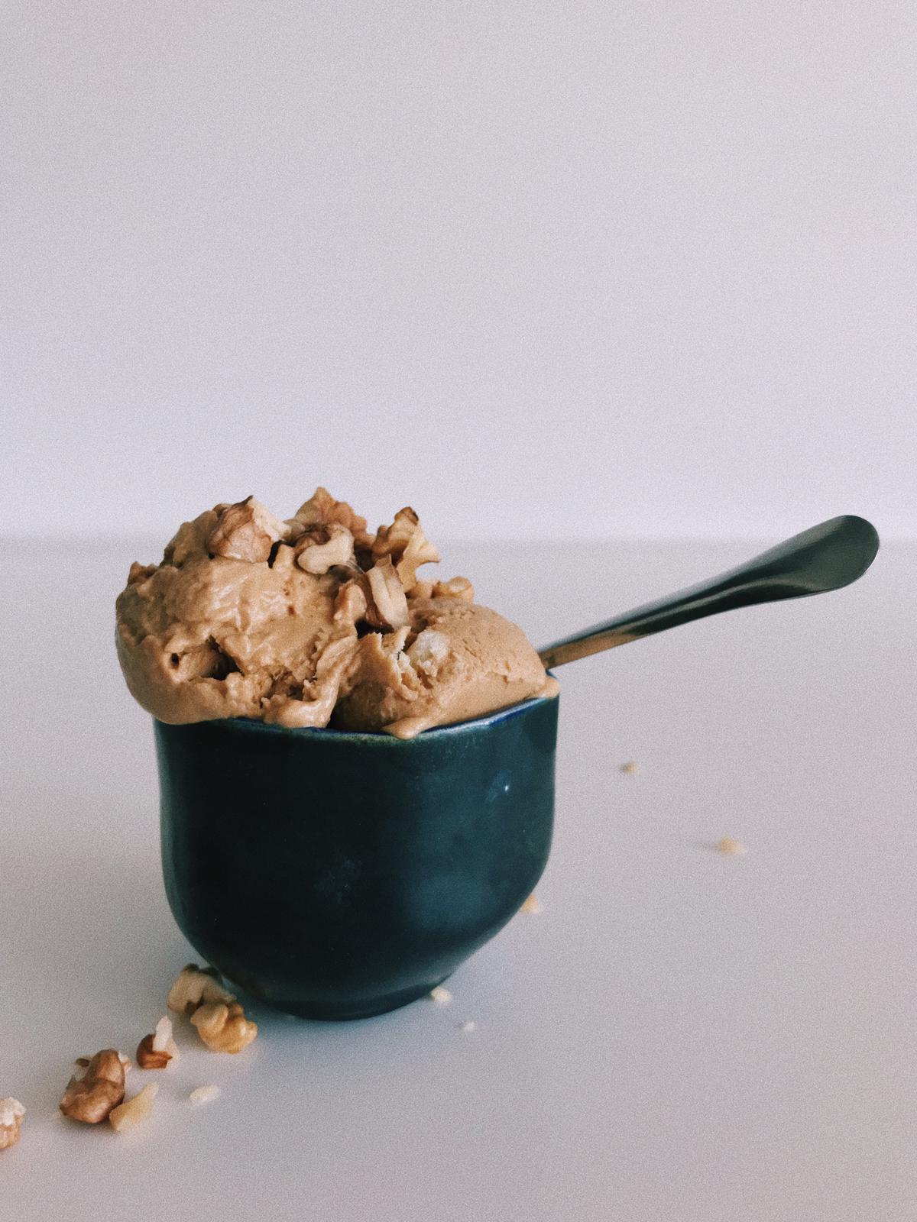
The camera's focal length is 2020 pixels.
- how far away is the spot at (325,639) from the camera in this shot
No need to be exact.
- I'd estimate 42 cm.
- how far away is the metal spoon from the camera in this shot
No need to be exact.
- I'd estimate 46 cm.
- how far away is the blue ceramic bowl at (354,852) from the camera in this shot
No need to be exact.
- I'd estimate 42 cm.
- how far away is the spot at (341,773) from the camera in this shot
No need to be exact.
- I'd estimate 41 cm.
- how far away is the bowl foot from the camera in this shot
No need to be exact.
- I'd estimate 44 cm.
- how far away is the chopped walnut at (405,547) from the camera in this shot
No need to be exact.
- I'd estimate 45 cm.
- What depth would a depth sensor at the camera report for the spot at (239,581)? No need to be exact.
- Estimated at 42 cm.
